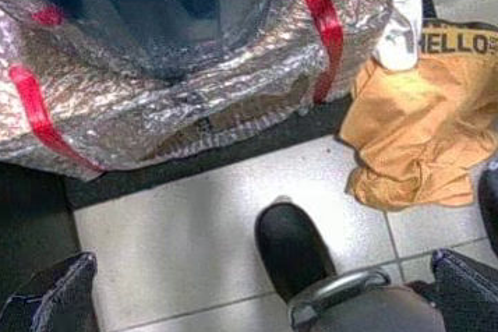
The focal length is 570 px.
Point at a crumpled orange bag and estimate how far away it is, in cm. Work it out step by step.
Pixel: (431, 112)
Endpoints: (401, 208), (450, 22)
Apparent size = √((450 − 401)² + (208 − 22)²) = 192 px
Physical size ≈ 20.0 cm
Depth = focal length × physical size ÷ apparent size = 570 × 20.0 ÷ 192 = 59.4 cm
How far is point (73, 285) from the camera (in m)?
0.102
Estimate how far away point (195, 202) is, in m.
0.661
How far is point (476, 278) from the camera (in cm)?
9.6
